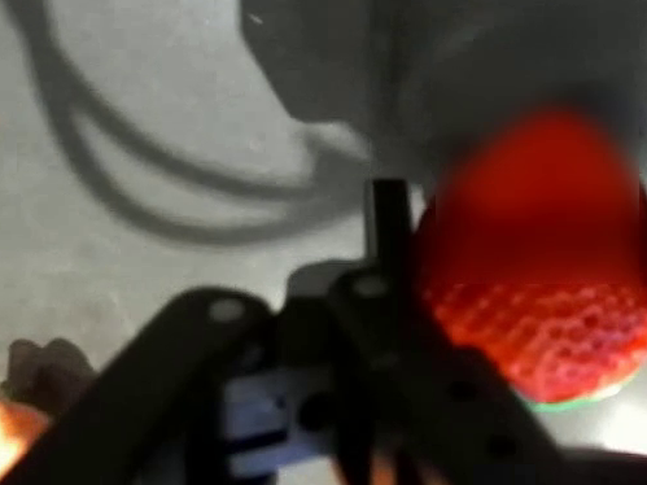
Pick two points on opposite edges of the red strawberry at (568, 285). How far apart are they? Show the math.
True size ≈ 4.3 cm
Edge pixels: (465, 164), (638, 366)
Apparent size = √((638 − 465)² + (366 − 164)²) = 266 px
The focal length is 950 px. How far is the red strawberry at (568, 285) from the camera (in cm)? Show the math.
Distance from the camera = focal length × true size ÷ apparent size = 950 × 4.3 ÷ 266 = 15.4 cm
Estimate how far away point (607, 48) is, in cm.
18.3
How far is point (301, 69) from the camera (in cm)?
18.8
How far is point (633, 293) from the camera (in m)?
0.150
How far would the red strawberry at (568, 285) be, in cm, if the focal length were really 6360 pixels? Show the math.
Distance from the camera = focal length × true size ÷ apparent size = 6360 × 4.3 ÷ 266 = 102.8 cm
